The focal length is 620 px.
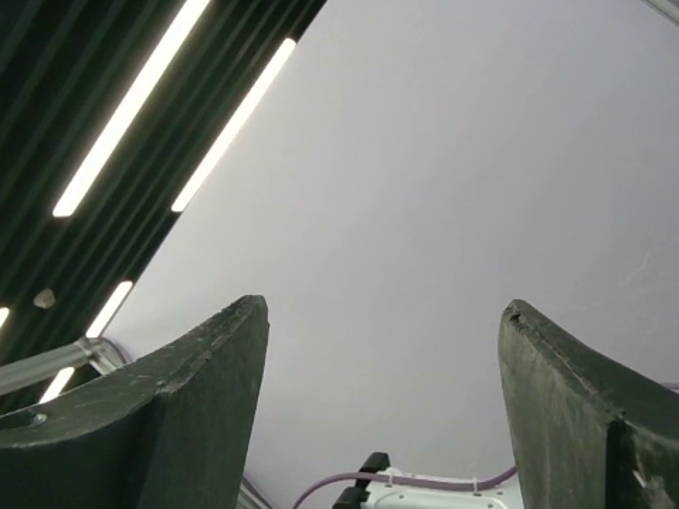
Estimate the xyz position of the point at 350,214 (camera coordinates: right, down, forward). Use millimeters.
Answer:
(20, -64, 984)

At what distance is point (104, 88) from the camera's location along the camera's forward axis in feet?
8.097

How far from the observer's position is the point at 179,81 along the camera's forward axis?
9.232 ft

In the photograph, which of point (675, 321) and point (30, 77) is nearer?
point (675, 321)

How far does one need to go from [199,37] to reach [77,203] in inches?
35.70

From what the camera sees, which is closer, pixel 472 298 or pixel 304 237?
pixel 472 298

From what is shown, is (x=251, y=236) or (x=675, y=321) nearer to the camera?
(x=675, y=321)

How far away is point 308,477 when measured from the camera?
3.493 feet

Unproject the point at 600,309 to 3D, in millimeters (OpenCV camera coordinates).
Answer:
(387, 82, 880)

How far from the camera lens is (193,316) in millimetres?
1096

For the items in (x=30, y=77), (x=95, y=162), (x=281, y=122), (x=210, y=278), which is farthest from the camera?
(x=95, y=162)

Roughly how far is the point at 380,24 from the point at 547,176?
1.134 feet

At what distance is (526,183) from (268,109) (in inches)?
16.89

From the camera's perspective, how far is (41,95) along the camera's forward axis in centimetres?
228.5

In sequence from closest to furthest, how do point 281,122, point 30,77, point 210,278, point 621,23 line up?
point 621,23 < point 281,122 < point 210,278 < point 30,77

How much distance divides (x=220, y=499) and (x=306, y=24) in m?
3.326

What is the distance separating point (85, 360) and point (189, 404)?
1.129 m

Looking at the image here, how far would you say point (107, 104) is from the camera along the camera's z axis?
2.544 metres

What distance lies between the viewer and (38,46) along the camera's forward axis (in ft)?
6.979

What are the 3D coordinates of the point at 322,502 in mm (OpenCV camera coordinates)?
(-26, 413, 1041)

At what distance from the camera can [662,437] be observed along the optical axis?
0.062 meters

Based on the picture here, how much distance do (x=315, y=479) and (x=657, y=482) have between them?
1.067 m

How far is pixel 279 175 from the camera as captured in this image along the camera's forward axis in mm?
1013
